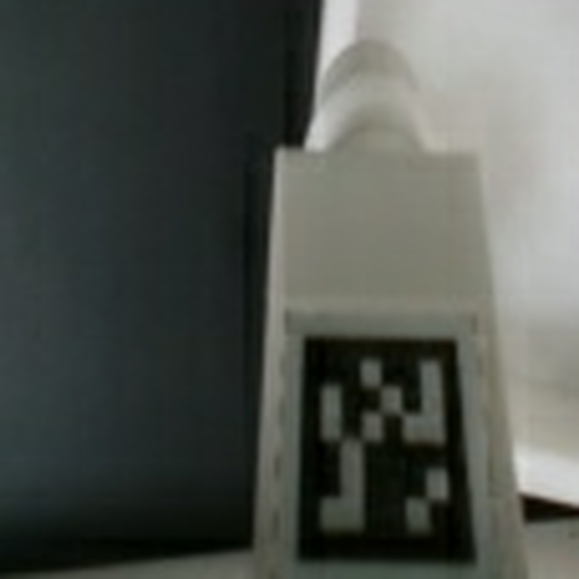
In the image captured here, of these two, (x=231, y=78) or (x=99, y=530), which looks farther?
(x=99, y=530)

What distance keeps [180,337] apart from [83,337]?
0.083ft

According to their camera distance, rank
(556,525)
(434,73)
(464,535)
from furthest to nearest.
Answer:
1. (556,525)
2. (434,73)
3. (464,535)

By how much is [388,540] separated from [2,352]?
6.55 inches

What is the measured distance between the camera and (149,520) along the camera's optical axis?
22.5 centimetres

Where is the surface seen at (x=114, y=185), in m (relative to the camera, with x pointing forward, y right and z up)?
(0.209, -0.045, 0.015)

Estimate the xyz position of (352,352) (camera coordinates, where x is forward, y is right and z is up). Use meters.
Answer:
(0.084, 0.007, -0.004)

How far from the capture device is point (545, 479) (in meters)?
0.188

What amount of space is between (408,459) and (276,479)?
1.3 centimetres

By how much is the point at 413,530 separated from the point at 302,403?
0.54 inches

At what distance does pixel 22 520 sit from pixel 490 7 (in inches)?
5.78

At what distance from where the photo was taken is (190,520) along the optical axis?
0.225 meters

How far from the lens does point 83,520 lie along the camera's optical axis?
22.6 cm

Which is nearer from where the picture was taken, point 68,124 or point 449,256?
point 449,256

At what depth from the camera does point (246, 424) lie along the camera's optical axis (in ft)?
0.722

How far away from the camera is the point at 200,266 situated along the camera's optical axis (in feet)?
0.696

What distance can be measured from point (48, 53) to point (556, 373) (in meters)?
0.140

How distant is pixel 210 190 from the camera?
0.684 ft

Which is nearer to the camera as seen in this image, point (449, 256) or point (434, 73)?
point (449, 256)

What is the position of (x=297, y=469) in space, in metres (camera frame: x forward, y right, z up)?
(0.078, 0.001, -0.010)

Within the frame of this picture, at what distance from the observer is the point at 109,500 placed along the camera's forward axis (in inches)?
8.84

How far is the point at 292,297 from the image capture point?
87mm

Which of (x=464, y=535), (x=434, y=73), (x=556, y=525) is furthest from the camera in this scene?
(x=556, y=525)
